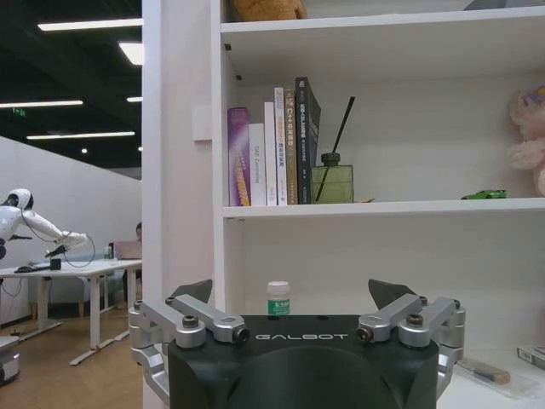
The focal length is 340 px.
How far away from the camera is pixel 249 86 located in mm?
853

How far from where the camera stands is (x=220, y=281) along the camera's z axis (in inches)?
23.53

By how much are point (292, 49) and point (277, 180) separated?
27.6cm

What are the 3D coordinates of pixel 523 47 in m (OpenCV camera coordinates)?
(0.527, -0.341, 0.695)

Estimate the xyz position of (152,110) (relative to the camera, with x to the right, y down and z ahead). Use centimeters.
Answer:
(-31.3, -26.1, 87.8)

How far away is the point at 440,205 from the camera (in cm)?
58.3

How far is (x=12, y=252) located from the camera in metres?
3.47

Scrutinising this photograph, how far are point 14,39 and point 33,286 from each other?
9.971 feet

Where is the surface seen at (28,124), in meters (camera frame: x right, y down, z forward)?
(-4.570, -1.598, 6.255)

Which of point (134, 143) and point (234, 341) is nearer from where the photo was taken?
point (234, 341)

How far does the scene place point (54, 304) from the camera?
158.35 inches

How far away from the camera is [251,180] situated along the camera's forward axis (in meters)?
0.66

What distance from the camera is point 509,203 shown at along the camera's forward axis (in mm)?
577

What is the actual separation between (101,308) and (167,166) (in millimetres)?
4334

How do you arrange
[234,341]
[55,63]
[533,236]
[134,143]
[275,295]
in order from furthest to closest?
[134,143] > [55,63] > [533,236] > [275,295] > [234,341]

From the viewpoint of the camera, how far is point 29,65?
5124mm

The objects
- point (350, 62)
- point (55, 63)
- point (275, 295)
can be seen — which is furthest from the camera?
point (55, 63)

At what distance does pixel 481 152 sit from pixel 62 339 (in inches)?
150.40

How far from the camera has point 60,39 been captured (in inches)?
177.52

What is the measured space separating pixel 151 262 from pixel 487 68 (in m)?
0.94

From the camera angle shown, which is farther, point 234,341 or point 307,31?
point 307,31

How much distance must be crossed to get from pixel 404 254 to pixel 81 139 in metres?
7.08

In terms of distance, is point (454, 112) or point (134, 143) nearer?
point (454, 112)
